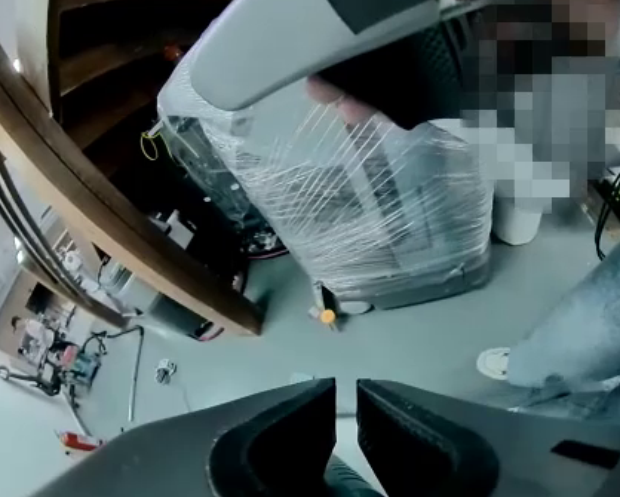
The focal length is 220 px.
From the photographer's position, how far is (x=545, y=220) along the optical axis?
0.87m

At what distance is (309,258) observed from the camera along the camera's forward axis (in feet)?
2.71

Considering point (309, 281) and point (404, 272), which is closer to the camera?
point (404, 272)

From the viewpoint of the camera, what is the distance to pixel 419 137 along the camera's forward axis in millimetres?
460

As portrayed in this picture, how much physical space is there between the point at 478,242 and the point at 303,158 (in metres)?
0.67

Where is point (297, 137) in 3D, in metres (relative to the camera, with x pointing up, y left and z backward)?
(0.253, 0.033, -0.495)

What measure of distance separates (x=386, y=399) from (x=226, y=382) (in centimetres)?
151.4

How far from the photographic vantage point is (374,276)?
825 mm

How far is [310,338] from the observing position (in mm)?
1161

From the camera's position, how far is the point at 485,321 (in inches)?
30.72

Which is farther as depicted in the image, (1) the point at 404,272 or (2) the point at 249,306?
(2) the point at 249,306

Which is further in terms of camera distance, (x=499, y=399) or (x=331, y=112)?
(x=499, y=399)

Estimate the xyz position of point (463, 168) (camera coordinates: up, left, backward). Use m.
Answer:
(0.223, -0.394, -0.497)

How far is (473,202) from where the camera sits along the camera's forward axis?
57.1cm

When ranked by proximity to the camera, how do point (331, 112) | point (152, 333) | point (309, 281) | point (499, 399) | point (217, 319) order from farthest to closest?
point (152, 333)
point (309, 281)
point (217, 319)
point (499, 399)
point (331, 112)

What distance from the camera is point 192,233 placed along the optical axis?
4.723 feet

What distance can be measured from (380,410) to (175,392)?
6.398 feet

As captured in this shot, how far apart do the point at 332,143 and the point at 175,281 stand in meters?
0.88

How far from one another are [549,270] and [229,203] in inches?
74.54

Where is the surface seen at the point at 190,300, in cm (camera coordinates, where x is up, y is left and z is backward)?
(-24.3, 59.2, -104.5)

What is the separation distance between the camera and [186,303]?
3.579ft

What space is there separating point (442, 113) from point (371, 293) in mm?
879

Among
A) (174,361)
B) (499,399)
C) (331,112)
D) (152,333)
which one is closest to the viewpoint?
(331,112)
